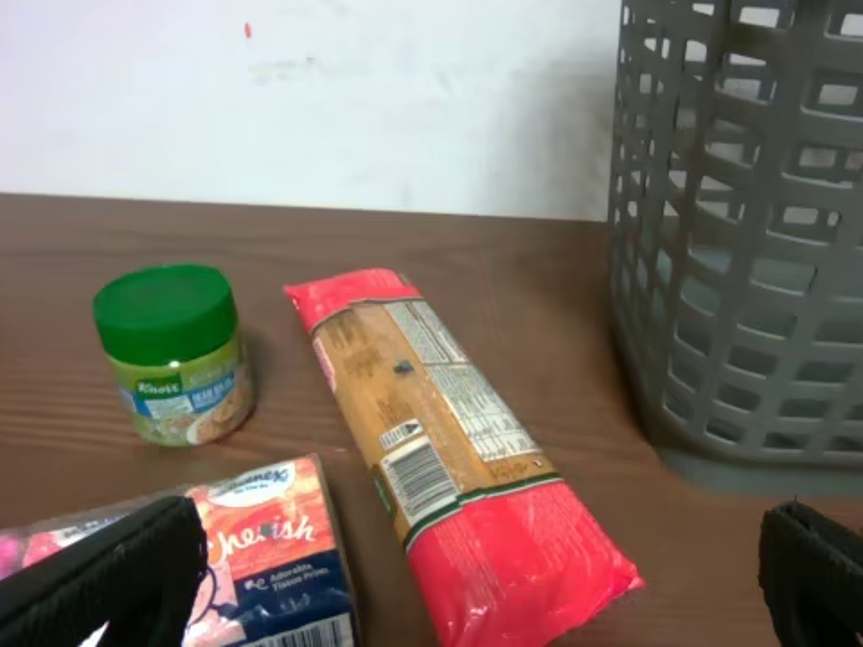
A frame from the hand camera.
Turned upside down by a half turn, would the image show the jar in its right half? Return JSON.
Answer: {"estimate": "yes"}
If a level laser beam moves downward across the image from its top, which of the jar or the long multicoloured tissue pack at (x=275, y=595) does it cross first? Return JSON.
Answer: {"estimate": "the jar"}
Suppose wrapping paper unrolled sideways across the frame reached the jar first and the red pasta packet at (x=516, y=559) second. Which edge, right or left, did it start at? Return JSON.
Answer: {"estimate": "left"}
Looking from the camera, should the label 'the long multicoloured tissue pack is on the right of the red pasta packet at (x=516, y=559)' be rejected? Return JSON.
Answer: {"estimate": "yes"}
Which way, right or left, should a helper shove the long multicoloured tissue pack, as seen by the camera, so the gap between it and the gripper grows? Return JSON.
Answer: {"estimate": "left"}
